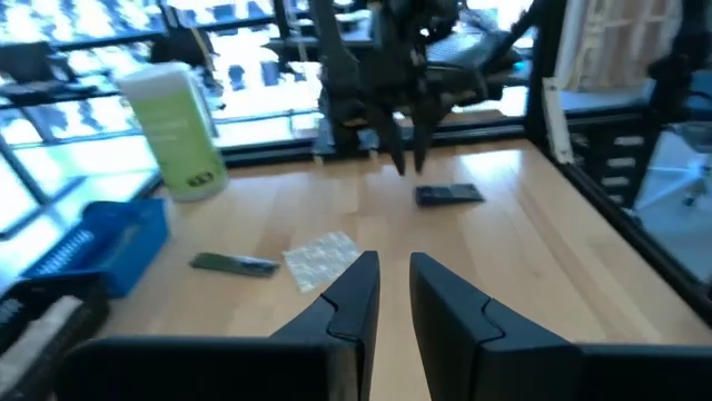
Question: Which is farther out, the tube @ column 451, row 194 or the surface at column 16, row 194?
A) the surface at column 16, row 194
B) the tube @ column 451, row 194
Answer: A

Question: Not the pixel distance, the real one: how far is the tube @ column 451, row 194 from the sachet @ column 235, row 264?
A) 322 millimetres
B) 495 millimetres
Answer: A

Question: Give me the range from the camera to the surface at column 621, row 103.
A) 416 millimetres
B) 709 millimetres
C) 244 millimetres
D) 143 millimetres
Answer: B

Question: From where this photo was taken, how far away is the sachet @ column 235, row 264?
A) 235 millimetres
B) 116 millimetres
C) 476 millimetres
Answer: C

